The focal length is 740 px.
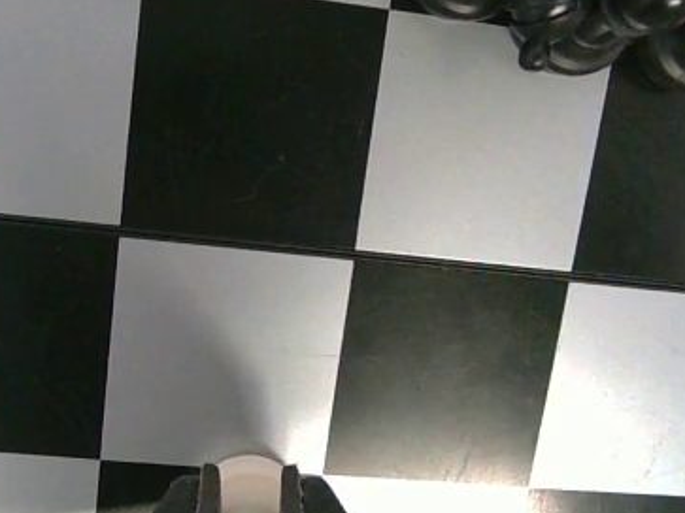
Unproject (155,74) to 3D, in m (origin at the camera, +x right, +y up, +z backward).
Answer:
(-0.024, 0.023, -0.091)

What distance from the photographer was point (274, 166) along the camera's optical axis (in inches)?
3.80

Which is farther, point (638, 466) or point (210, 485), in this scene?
point (638, 466)

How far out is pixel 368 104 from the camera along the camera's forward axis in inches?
3.85

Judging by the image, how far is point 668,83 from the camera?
10.3 centimetres

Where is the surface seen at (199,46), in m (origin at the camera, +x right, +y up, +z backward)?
(-0.018, 0.027, -0.092)

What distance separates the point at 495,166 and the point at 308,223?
2.7cm

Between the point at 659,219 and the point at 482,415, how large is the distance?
0.122ft

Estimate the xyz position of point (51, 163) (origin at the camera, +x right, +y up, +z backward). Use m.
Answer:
(-0.037, 0.012, -0.090)

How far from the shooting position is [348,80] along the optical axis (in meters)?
0.10

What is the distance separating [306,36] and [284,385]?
47 millimetres

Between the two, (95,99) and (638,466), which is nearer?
(95,99)

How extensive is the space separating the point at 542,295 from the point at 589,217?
1.2cm

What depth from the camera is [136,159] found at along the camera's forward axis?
93 millimetres

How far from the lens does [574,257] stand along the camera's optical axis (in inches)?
4.27

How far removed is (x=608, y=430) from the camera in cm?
11.5

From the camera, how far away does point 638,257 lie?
0.11 m

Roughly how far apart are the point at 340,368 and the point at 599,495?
0.05 m

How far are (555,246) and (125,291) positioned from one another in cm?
6.0

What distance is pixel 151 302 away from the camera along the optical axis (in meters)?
0.10

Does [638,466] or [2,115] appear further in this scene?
[638,466]
